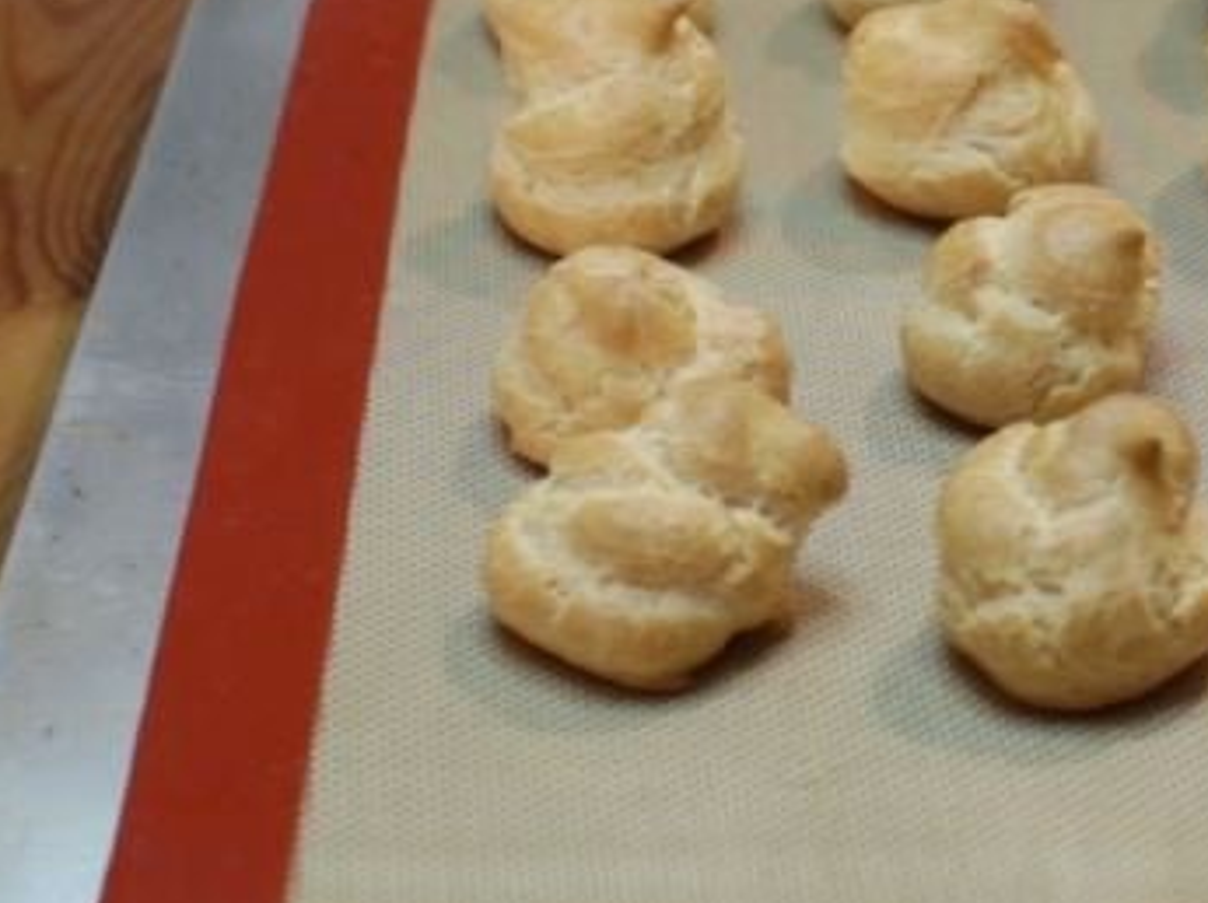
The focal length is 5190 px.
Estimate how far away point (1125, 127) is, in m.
1.057
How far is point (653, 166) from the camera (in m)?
0.998
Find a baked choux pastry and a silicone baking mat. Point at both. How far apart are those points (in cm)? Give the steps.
Baked choux pastry: at (663, 533), depth ≈ 87.1 cm
Silicone baking mat: at (863, 726), depth ≈ 87.8 cm
Offset in the image plane ≈ 4.7 cm
Depth offset = 87.8 - 87.1 = 0.7 cm
Total distance = √(offset in the image plane² + depth offset²) = √(4.7² + 0.7²) = 4.8 cm
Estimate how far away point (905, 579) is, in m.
0.916
